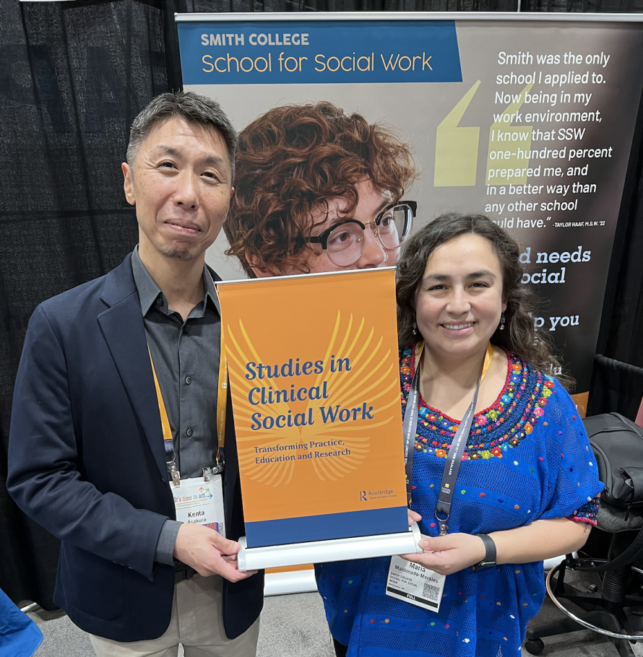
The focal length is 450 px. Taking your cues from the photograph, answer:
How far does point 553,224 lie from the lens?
2348 millimetres

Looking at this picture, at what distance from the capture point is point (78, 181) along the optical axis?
213 centimetres

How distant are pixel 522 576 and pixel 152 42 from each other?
8.23ft

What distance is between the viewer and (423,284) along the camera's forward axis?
1.10 meters

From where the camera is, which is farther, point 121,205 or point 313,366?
point 121,205

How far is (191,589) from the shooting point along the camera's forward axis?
3.83 ft

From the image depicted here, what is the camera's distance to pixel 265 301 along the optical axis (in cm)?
91

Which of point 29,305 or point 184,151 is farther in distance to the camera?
point 29,305

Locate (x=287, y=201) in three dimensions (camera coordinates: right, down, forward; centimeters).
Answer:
(-16, -60, 210)

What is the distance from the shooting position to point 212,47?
1.92 metres

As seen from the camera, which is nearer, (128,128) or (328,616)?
(328,616)

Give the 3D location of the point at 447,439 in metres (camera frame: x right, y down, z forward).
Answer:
(0.30, 0.27, 1.08)

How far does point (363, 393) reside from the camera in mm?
958

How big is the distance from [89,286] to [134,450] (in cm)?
40

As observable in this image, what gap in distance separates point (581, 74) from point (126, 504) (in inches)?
103

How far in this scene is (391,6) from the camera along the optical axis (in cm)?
223

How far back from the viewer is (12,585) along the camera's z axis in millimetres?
2393

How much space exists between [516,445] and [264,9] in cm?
220

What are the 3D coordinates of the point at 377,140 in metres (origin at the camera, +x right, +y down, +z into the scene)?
(0.26, -0.88, 2.10)

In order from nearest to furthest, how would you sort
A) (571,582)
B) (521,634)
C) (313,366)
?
(313,366), (521,634), (571,582)

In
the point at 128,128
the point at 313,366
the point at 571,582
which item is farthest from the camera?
the point at 571,582

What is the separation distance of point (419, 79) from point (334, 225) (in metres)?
0.77

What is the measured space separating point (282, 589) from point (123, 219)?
7.02 feet
